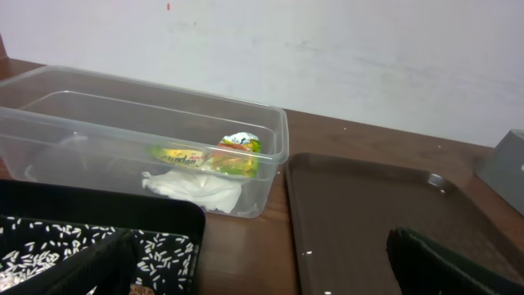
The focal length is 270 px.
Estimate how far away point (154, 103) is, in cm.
36.9
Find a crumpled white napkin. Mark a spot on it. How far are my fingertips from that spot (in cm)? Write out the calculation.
Where the fingertips would meet: at (261, 242), depth ≈ 9.5 cm
Crumpled white napkin: at (197, 188), depth ≈ 29.0 cm
Ahead = object depth − fingertip depth = 29.0 − 9.5 = 19.5 cm
Right of the fingertips ≈ -7.2 cm
Down from the fingertips ≈ 1.0 cm
Straight-line distance = √(ahead² + right² + down²) = √(19.5² + (-7.2)² + 1.0²) = 20.8 cm
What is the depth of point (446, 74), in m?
0.57
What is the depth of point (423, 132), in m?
0.64
